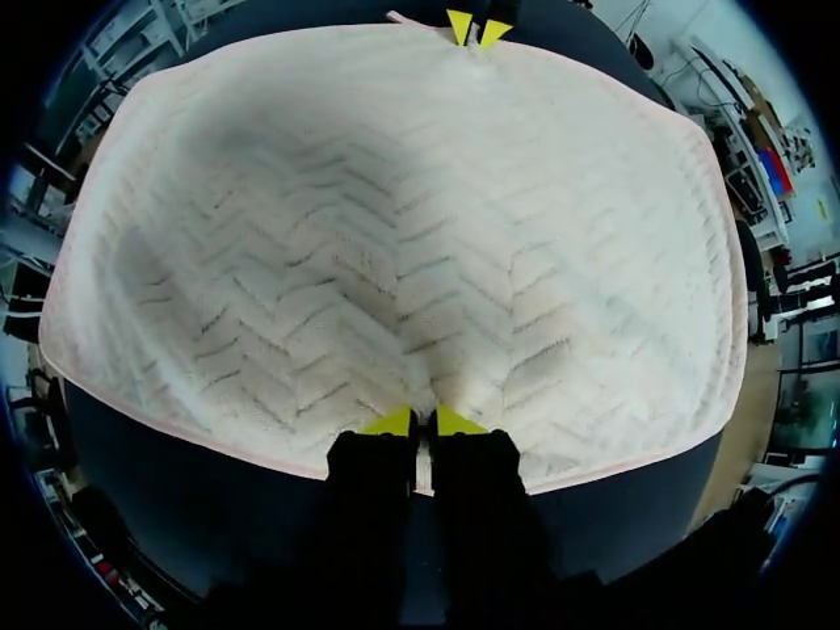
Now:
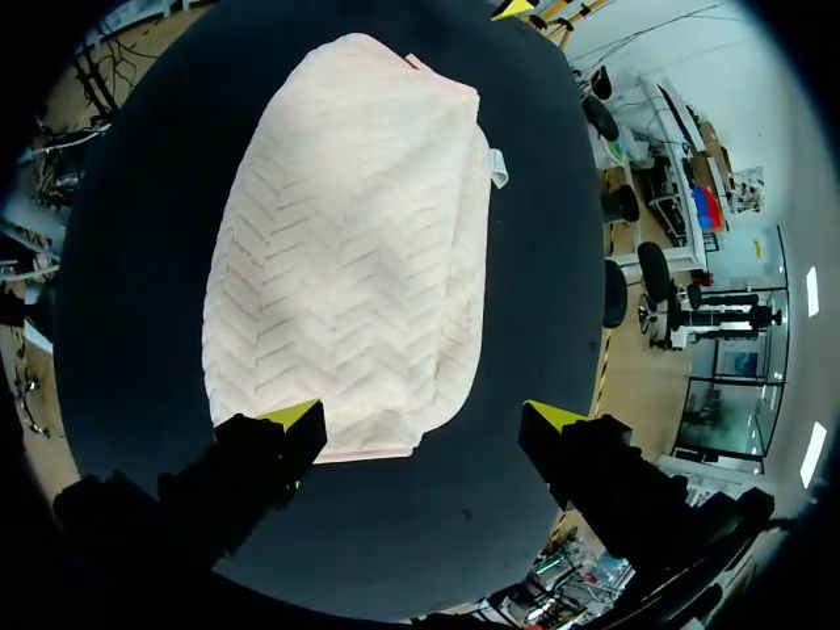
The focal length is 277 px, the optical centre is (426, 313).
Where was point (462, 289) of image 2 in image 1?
[536, 285]
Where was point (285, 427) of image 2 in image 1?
on the gripper
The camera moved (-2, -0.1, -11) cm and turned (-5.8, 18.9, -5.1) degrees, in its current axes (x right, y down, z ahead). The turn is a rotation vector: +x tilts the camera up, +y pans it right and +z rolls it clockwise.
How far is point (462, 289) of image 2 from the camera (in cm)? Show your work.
In image 1: (536, 285)
Lens distortion: small
With the camera's turn undone = (536, 285) rotated by (5.8, -18.9, 5.1) degrees = (443, 265)
Shift in y = 265 - 289 = -24 px
Pixels from centre = 265 - 313 = -48 px
Depth = (focal length · move down - pixels from centre · move ahead) / shift = (277 · (-0.1) - (-48) · (-11)) / (-24) = (-27.7 - 528) / (-24) = -555.7 / (-24) = 23.2 cm
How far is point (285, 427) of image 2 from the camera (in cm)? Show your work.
In image 1: it moves with the camera, so can't triangulate
Estimated depth ≈ 7.7 cm
